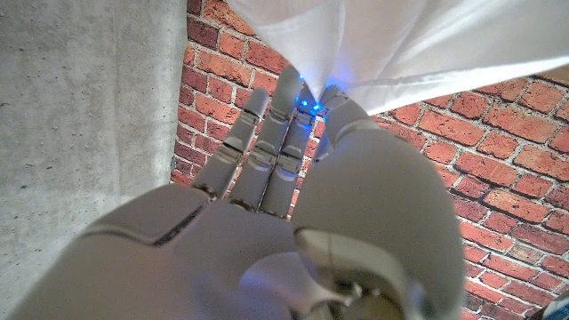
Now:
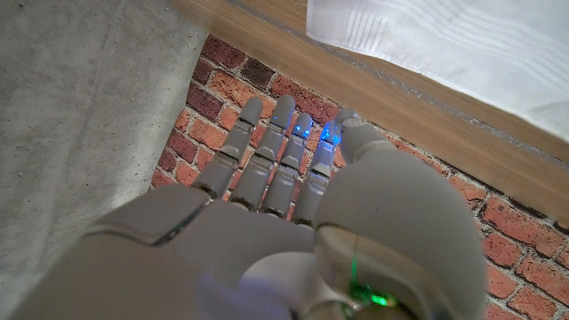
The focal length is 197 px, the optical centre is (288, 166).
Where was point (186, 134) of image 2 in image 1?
[195, 67]
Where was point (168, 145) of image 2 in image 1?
[183, 82]
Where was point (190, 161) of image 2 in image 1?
[204, 91]
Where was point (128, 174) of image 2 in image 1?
[158, 116]
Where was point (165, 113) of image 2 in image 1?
[172, 56]
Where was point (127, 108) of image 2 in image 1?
[142, 52]
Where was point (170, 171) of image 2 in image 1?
[190, 104]
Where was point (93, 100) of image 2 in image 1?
[117, 46]
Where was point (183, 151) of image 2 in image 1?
[196, 84]
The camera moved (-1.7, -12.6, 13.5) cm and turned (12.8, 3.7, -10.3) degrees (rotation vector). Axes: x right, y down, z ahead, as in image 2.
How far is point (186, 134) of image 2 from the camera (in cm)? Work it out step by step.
Match in image 1: (195, 67)
Lens distortion: small, but non-square pixels can throw off triangulation
Depth ≈ 58.7 cm
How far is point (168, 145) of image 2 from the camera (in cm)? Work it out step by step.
Match in image 1: (183, 82)
Lens distortion: small, but non-square pixels can throw off triangulation
Depth ≈ 60.6 cm
